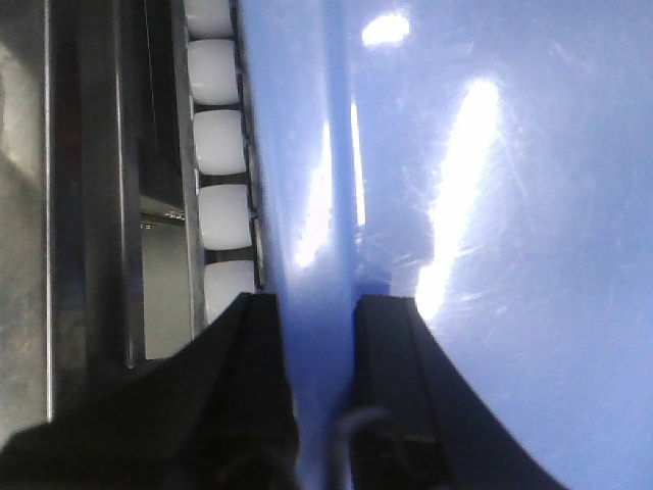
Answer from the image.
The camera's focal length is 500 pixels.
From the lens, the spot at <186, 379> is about 8 cm away.
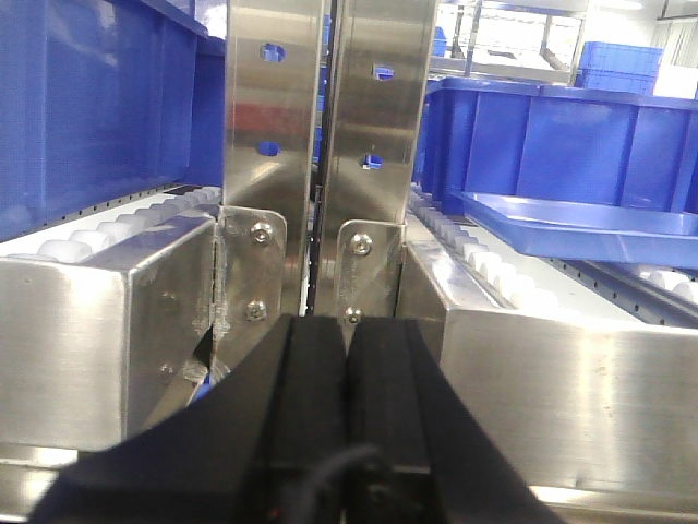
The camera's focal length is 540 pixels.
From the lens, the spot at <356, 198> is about 28 cm away.
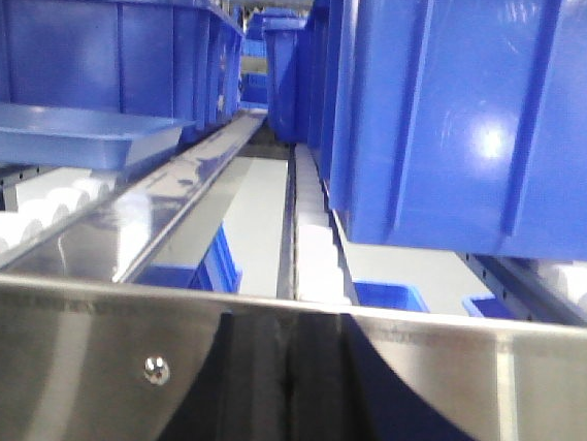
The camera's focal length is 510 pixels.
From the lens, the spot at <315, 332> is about 10 cm away.
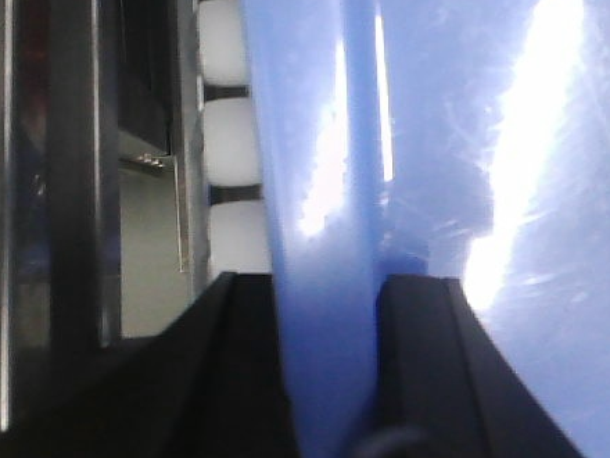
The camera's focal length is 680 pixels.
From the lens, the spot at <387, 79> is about 14 cm away.
